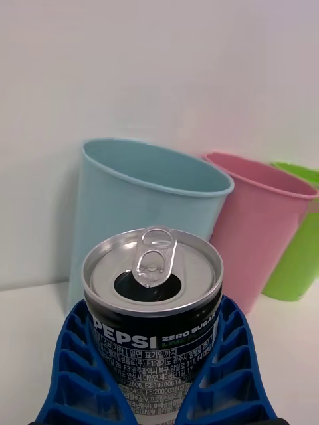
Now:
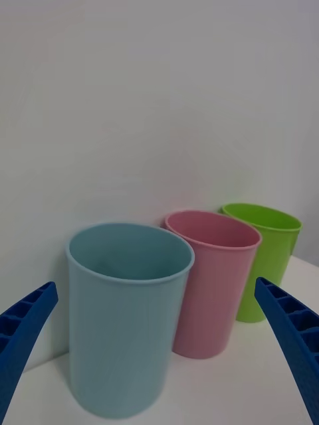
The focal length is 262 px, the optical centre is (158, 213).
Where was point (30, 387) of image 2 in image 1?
[22, 302]
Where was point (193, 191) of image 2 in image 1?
[242, 131]
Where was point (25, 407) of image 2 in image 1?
[13, 319]
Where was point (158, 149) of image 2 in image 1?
[212, 61]
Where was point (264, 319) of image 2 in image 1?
[293, 299]
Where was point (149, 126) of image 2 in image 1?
[207, 24]
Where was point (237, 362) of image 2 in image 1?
[255, 334]
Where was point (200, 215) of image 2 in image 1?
[245, 162]
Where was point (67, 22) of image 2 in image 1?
out of view
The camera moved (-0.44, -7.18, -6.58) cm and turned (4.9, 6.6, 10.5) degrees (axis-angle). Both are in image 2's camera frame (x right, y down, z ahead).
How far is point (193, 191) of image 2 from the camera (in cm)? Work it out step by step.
Match in image 1: (242, 131)
Lens distortion: small
Without the rotation = (242, 131) rotated by (-4.9, -6.6, -10.5) degrees = (195, 146)
Parallax in y = 146 - 191 = -45 px
Pixels from centre = 146 - 213 = -67 px
Depth = (focal length · move down - pixels from centre · move ahead) / parallax = (262 · (-7.18) - (-67) · (-6.58)) / (-45) = (-1881.16 - 440.86) / (-45) = -2322.02 / (-45) = 51.6 cm
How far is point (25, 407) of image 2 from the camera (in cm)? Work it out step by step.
Match in image 1: (13, 319)
Lens distortion: small
Without the rotation = (13, 319) rotated by (-4.9, -6.6, -10.5) degrees = (-10, 386)
Parallax in x = -10 - 25 = -35 px
Pixels from centre = -10 - 158 = -168 px
Depth = (focal length · move right - pixels from centre · move ahead) / parallax = (262 · (-0.44) - (-168) · (-6.58)) / (-35) = (-115.28 - 1105.44) / (-35) = -1220.72 / (-35) = 34.9 cm
